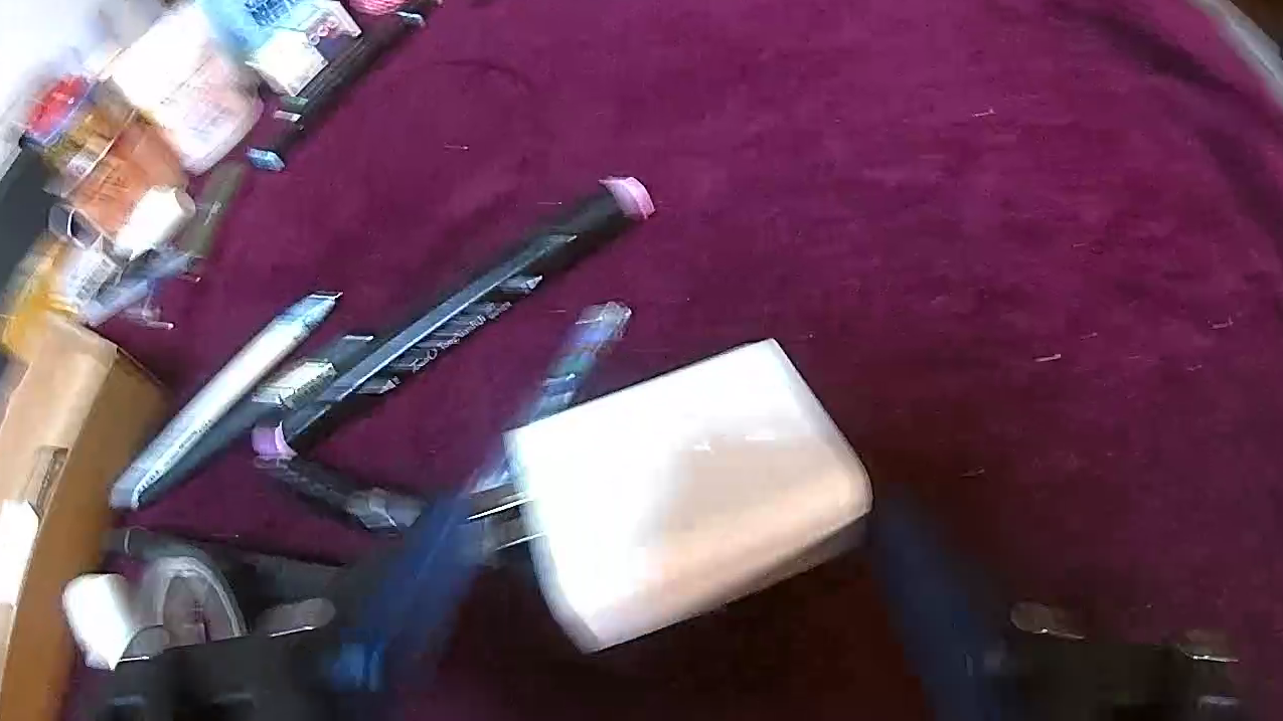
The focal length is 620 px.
What does the pale block measure across? A rough figure will do. Answer in a sentence.
The true width of the pale block is 6 cm.

ok so the pale block and the purple counter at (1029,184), which one is further away from the camera in this shot
Answer in a sentence.
Out of the pale block and the purple counter, the one further from the camera is the purple counter.

